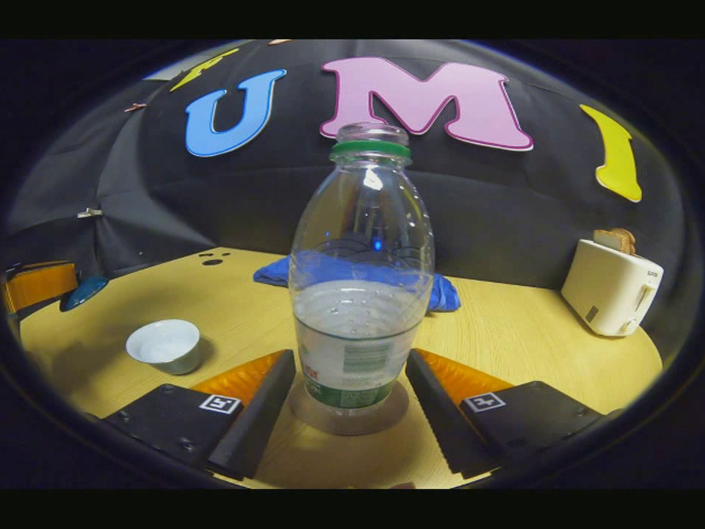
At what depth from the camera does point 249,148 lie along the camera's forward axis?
0.388 meters

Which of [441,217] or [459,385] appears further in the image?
[441,217]

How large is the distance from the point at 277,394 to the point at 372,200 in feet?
0.383

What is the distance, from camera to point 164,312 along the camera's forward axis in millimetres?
247

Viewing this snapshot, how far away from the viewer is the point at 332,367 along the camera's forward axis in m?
0.098

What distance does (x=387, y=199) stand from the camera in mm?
87

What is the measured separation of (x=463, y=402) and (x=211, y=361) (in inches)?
9.06

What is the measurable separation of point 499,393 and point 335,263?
0.330 ft

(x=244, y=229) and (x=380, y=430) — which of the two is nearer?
(x=380, y=430)

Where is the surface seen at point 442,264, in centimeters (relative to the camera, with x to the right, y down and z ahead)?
(19.1, -0.2, 44.6)

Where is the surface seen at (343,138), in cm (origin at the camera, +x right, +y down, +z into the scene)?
(-0.4, -6.9, 8.9)

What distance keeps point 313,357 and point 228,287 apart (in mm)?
329

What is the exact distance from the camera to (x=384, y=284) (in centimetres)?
8.9

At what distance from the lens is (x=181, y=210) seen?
0.463 m

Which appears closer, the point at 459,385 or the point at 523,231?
the point at 459,385

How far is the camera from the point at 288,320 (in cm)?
27.2

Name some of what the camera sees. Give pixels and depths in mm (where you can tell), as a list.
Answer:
- bottle [359,279]: 88 mm
- white cup [163,345]
- coaster [348,417]: 125 mm
- counter [524,345]: 203 mm
- cloth [443,292]: 326 mm
- lid [84,292]

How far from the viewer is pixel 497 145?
0.844 feet
